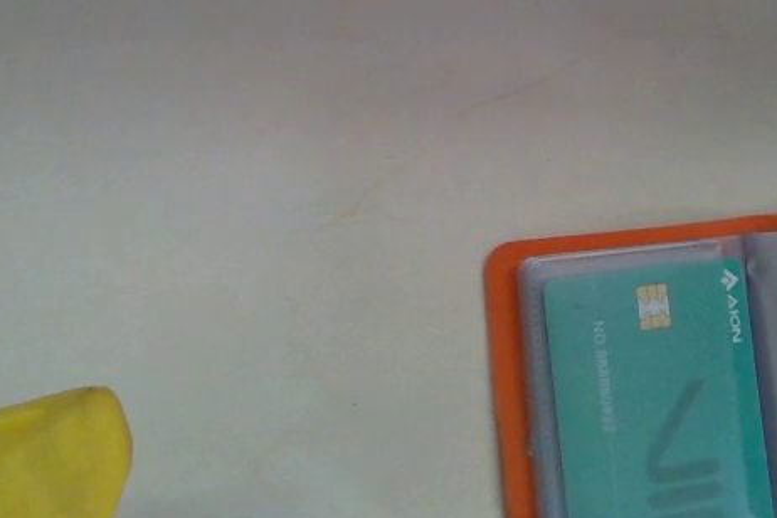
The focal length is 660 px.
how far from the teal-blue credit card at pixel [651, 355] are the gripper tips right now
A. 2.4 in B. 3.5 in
B
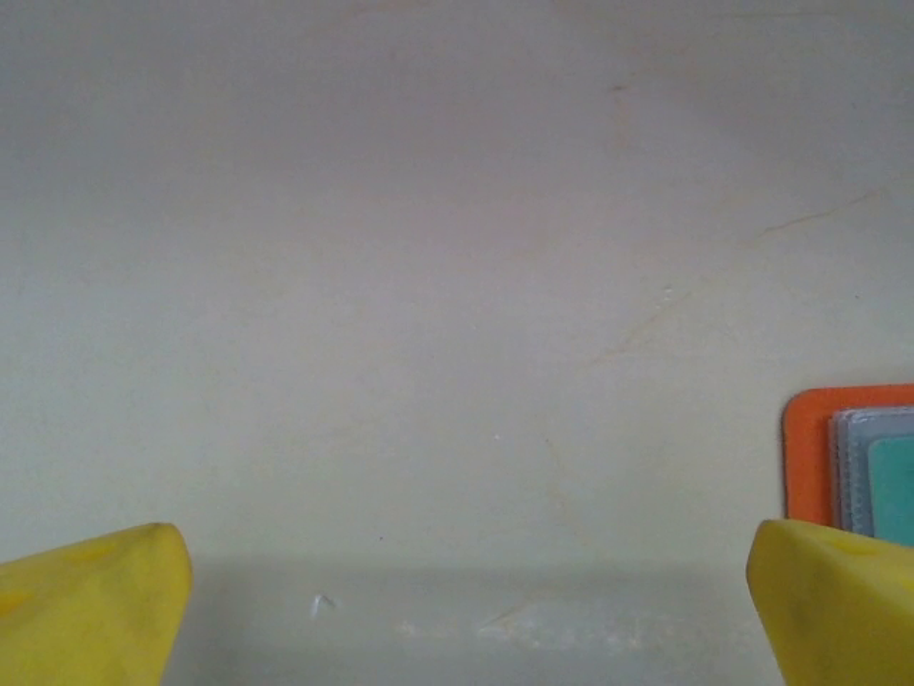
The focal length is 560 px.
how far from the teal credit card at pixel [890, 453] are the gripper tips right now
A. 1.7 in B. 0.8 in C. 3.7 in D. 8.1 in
C
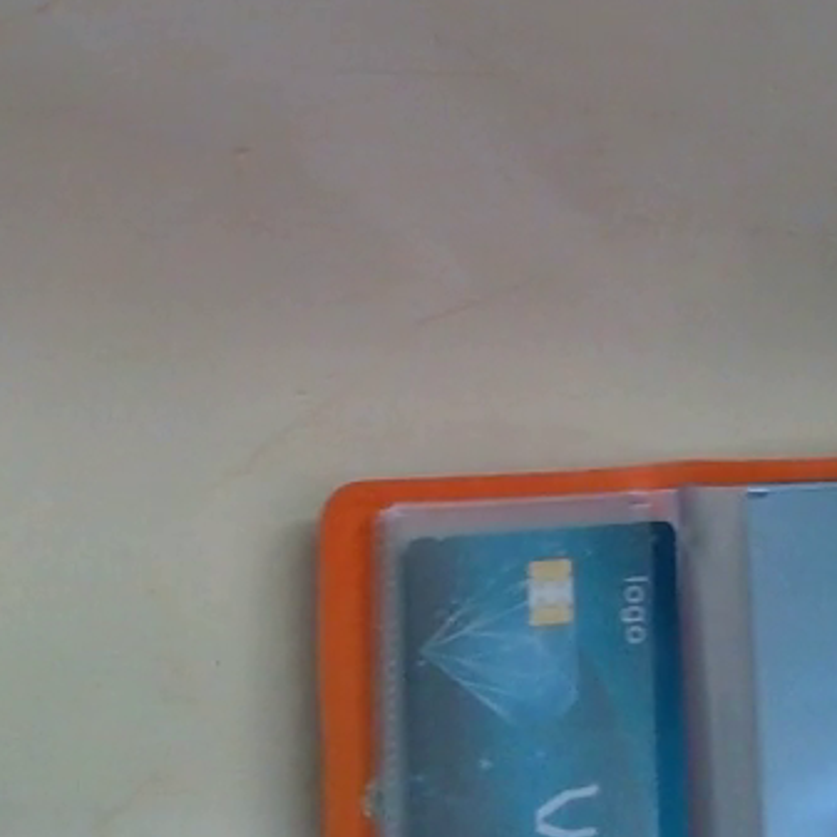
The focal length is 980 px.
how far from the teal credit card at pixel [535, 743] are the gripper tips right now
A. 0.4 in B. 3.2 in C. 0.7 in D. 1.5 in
B
